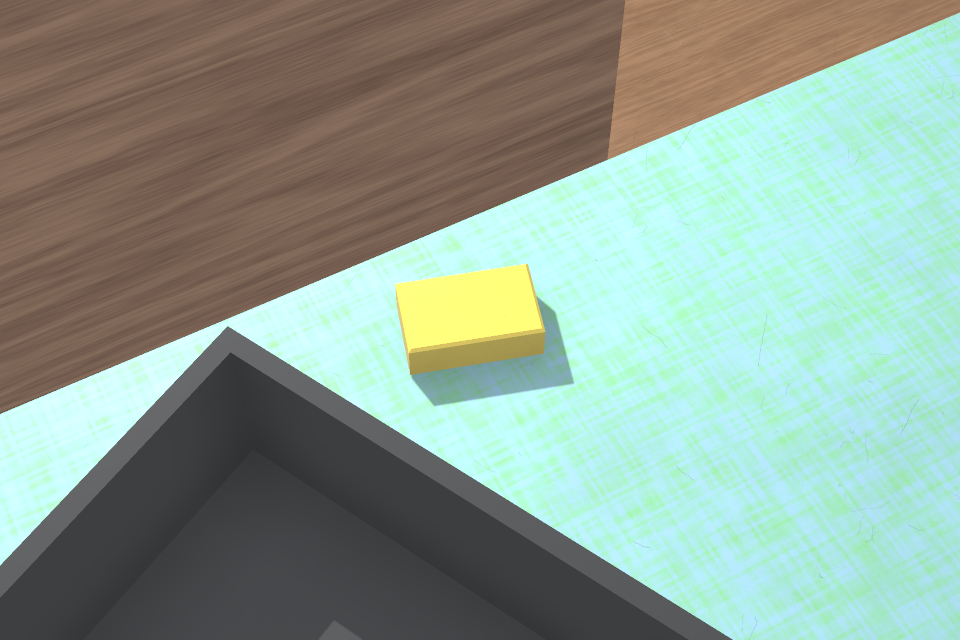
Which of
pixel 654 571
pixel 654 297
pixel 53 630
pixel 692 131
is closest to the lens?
pixel 53 630

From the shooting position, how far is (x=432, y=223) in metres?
1.259

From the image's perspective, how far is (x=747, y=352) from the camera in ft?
2.174

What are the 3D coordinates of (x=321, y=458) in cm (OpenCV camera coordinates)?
(-6.0, 5.2, 59.3)

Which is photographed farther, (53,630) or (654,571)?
(654,571)

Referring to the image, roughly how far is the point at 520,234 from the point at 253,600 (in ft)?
0.671

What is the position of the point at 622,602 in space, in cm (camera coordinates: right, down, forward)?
(4.7, 9.4, 52.2)

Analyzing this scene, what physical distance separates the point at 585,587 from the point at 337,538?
0.396ft

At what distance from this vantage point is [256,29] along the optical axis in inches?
39.37

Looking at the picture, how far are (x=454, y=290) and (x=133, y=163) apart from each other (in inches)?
17.67

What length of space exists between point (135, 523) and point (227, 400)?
2.21 inches

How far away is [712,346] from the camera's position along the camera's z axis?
2.180ft

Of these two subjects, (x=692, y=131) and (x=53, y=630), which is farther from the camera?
(x=692, y=131)

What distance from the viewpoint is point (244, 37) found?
3.281 feet

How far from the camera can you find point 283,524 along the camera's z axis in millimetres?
613

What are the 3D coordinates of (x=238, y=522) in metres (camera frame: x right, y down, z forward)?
(-0.094, 0.079, 0.614)

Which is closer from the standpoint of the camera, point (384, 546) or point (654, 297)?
point (384, 546)

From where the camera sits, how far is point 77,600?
0.566 meters

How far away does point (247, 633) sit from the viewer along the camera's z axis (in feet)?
1.930

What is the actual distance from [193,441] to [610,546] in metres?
0.165

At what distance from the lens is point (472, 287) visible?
0.658 m

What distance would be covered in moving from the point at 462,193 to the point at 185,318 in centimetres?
23.8

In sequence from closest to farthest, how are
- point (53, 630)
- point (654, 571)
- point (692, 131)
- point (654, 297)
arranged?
point (53, 630)
point (654, 571)
point (654, 297)
point (692, 131)
